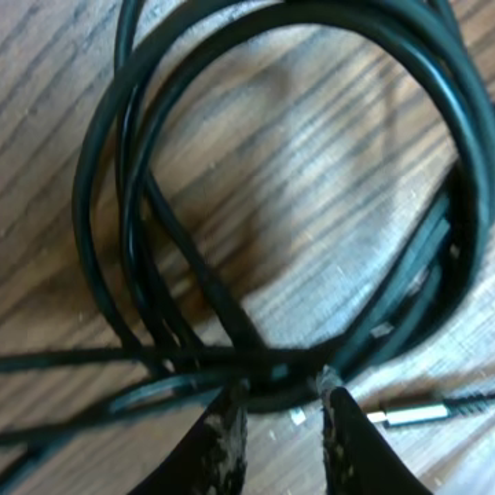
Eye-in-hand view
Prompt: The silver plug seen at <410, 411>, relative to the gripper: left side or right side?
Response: Right.

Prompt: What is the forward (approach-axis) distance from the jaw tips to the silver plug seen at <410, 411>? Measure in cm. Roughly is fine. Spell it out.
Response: Five centimetres.

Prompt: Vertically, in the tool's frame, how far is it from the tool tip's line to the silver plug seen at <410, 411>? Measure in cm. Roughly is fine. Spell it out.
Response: Down five centimetres.

